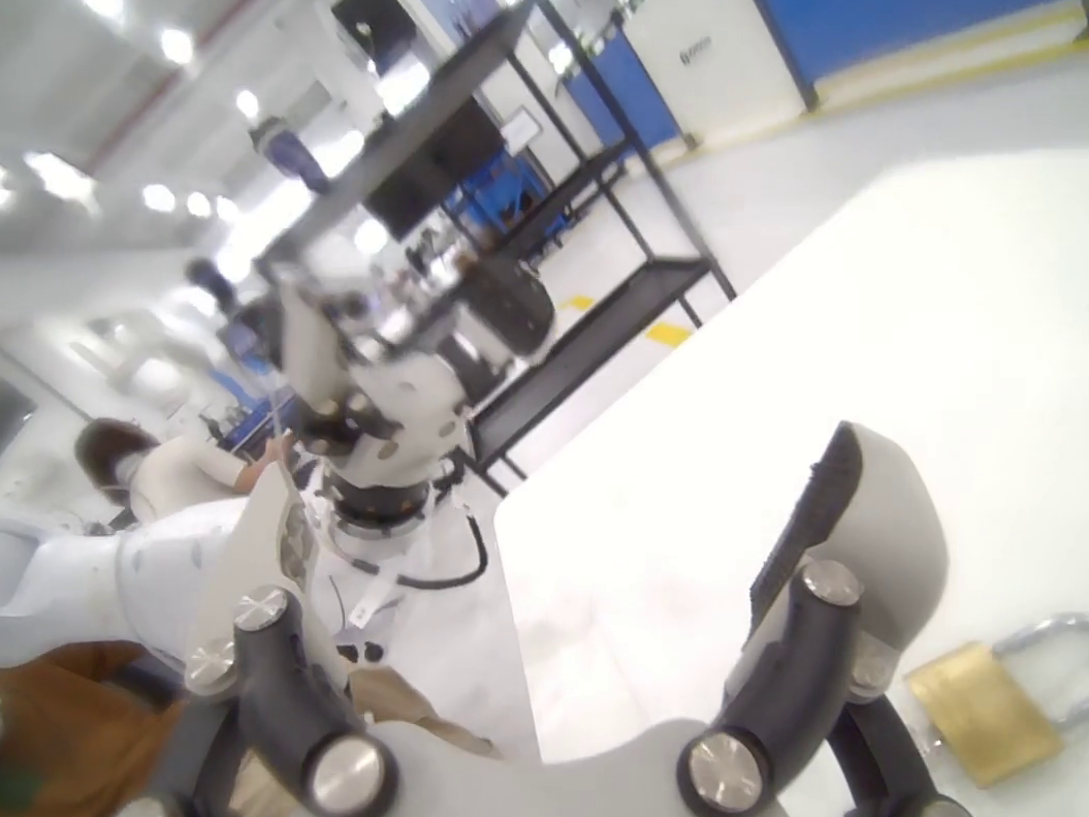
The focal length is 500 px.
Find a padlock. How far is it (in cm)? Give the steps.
Pixel: (972, 699)
Opposite edges: (1007, 637), (1062, 748)
Size in pixels = sqrt((1062 - 1007)^2 + (748 - 637)^2) = 124 px
Physical size ≈ 4.4 cm
Depth = focal length * physical size / size in pixels = 500 * 4.4 / 124 = 17.7 cm
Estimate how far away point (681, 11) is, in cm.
293.0
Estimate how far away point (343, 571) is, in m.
0.301
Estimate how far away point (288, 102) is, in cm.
426.5
